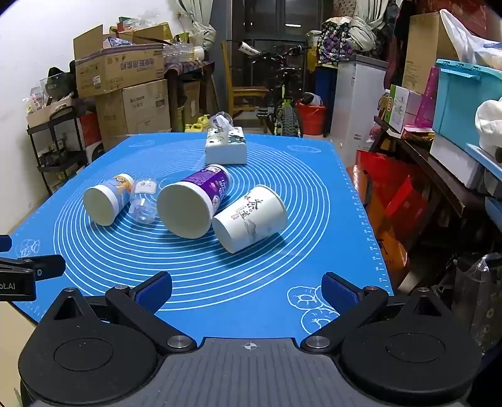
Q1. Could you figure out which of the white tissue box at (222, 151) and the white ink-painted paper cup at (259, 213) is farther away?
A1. white tissue box

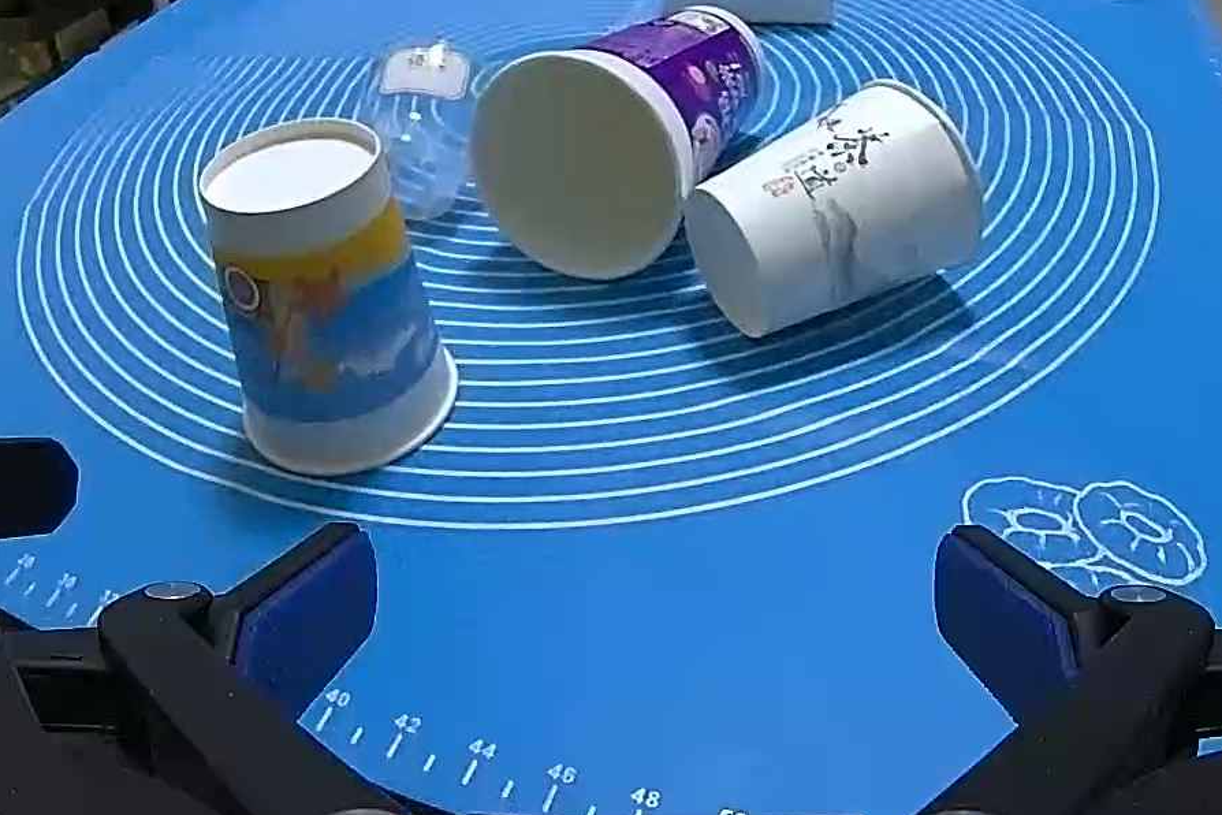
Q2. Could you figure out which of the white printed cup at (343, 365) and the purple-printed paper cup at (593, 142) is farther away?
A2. purple-printed paper cup

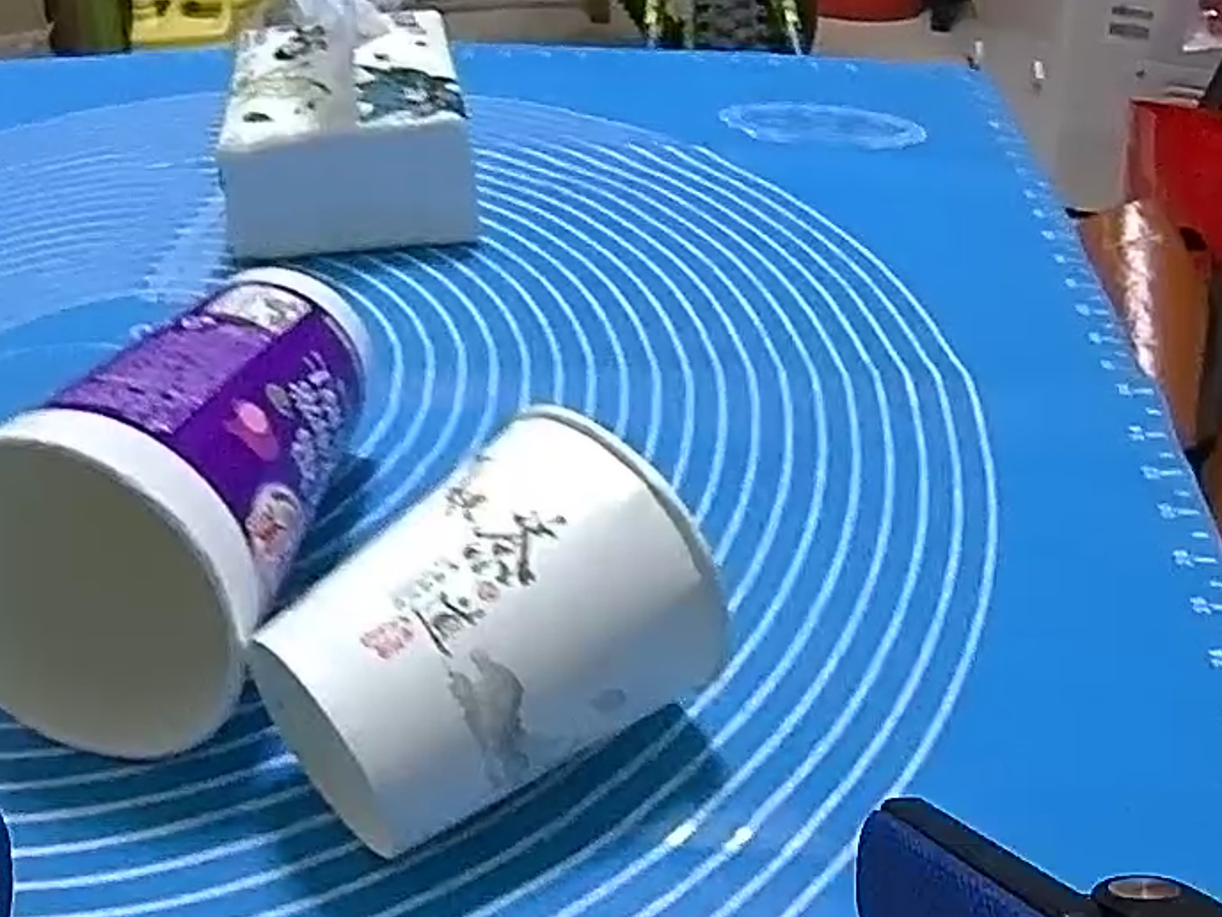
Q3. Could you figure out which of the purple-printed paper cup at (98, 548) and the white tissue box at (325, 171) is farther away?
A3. white tissue box

